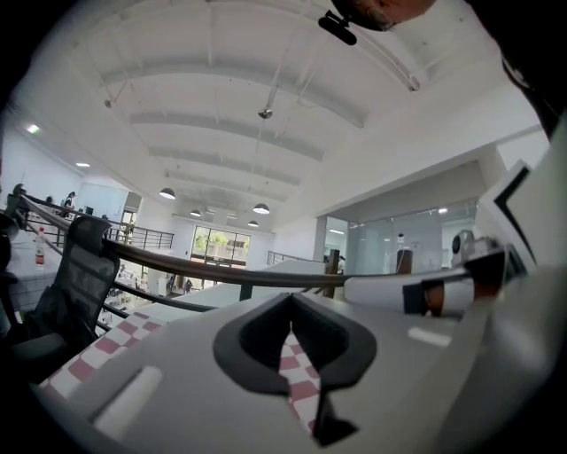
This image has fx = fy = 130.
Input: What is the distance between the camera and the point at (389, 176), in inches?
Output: Approximately 58.1 inches.
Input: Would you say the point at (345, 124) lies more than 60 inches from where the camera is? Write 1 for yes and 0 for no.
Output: 1
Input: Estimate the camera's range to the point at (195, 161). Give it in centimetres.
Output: Around 331.7 centimetres.
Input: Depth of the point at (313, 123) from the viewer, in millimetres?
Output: Estimated at 2299 millimetres.
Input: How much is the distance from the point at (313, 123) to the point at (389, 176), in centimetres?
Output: The distance is about 185.4 centimetres.
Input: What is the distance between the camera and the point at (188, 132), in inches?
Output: 99.6 inches or so.
